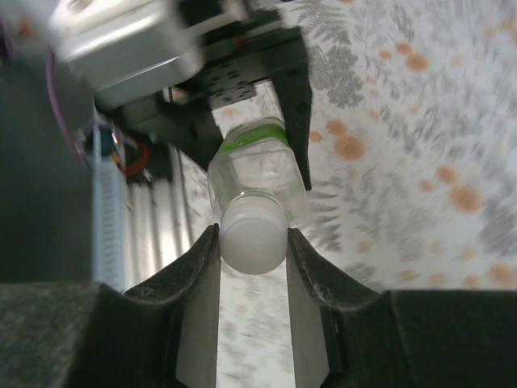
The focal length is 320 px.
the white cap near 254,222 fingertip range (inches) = 0.4
